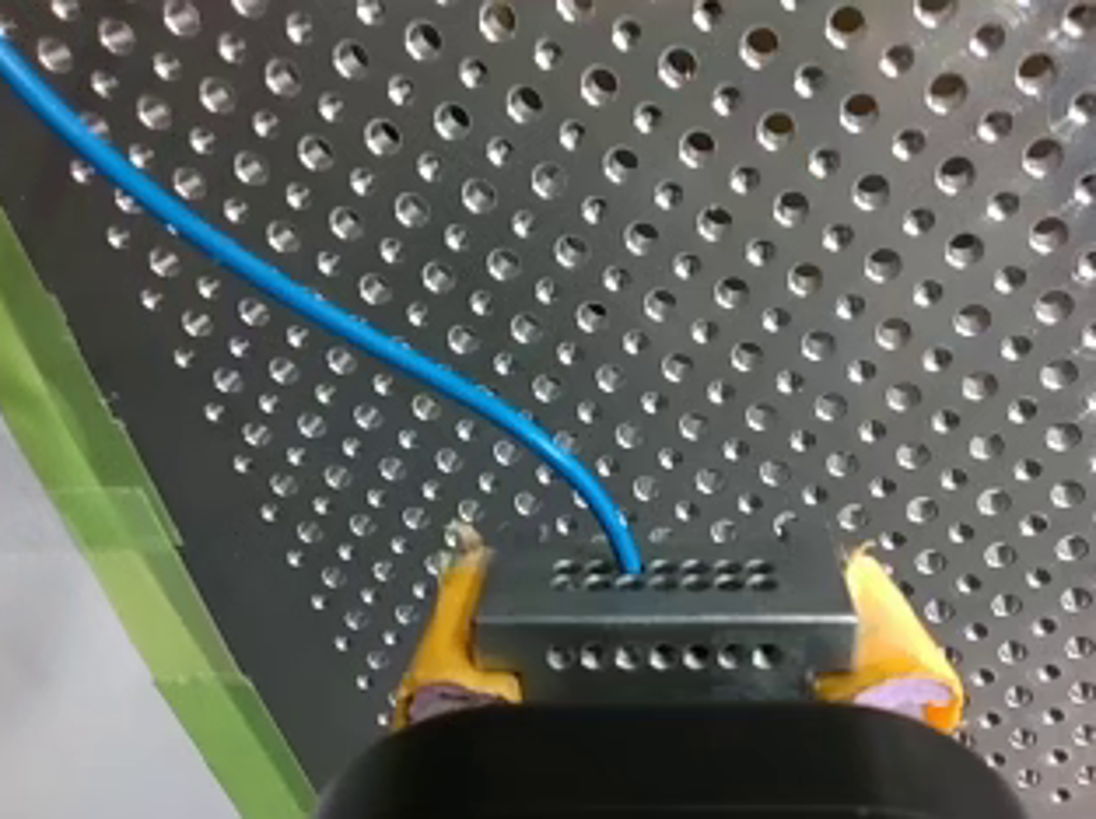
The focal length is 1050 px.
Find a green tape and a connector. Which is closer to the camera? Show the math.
Green tape: at (22, 390), depth: about 34.3 cm
Connector: at (663, 638), depth: about 11.3 cm
Comparison: 11.3 < 34.3
Answer: connector
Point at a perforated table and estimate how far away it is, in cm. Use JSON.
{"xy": [1094, 264], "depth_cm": 26.8}
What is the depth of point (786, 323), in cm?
28.9
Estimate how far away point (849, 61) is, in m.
0.25
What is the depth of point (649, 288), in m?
0.29
